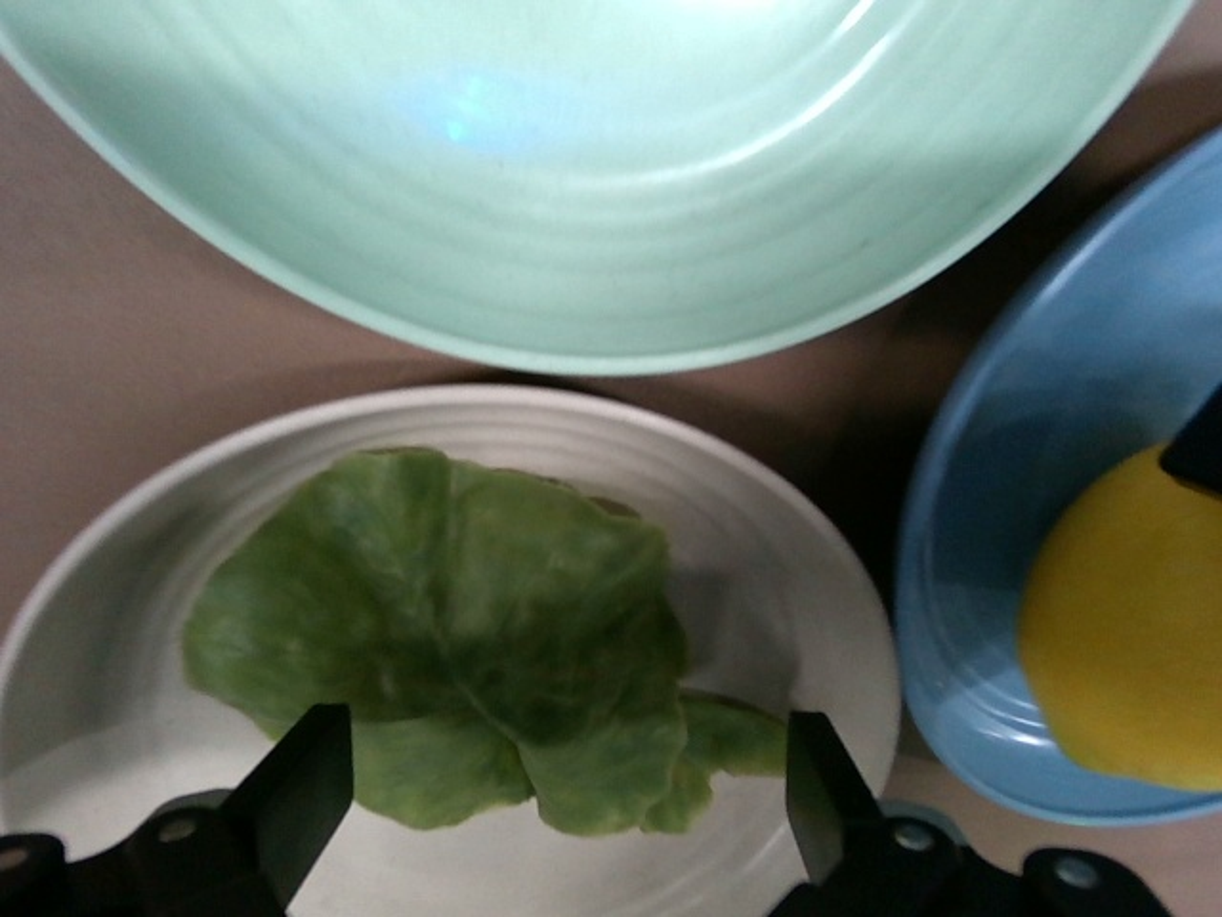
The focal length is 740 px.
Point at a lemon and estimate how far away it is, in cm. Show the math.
Location: (1121, 597)
Opposite edges: (1119, 465), (1119, 774)
Span in pixels = 774 − 465 = 309 px
Real span ≈ 6.8 cm
Depth = focal length × real span / span in pixels = 740 × 6.8 / 309 = 16.3 cm
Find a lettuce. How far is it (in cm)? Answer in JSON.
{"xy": [489, 621], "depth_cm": 15.3}
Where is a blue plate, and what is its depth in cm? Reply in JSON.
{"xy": [1096, 363], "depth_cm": 17.0}
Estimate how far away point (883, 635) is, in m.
0.162
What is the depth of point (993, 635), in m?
0.199
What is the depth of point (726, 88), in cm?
13.1
